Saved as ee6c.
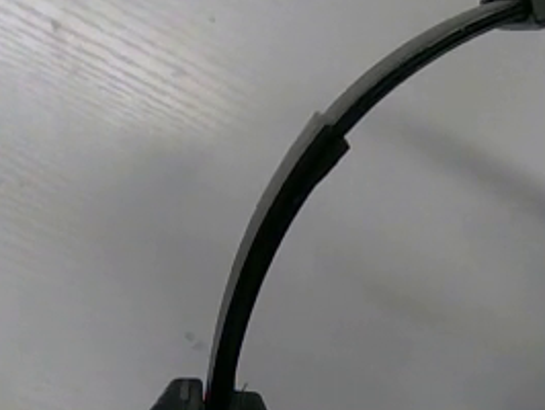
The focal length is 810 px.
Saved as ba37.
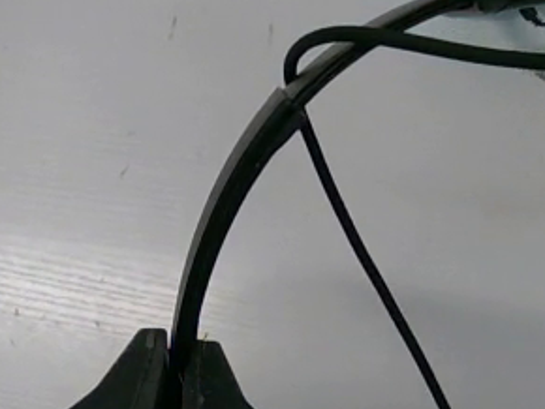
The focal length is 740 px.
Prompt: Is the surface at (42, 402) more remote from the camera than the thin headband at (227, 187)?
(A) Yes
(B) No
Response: A

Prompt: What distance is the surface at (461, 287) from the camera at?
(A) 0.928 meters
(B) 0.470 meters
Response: B

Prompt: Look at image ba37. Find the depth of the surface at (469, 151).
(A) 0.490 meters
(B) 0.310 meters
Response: A

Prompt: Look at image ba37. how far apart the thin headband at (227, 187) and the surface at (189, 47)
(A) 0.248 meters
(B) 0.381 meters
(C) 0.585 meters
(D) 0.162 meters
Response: B

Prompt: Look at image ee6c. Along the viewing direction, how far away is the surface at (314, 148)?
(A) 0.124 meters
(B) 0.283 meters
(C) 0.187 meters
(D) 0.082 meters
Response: A

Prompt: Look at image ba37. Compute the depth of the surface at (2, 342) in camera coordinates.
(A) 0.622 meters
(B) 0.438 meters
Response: B

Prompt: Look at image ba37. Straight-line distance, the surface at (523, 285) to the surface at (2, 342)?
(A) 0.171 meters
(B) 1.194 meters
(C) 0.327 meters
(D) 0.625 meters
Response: C

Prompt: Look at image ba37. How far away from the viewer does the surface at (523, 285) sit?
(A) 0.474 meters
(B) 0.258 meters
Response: A

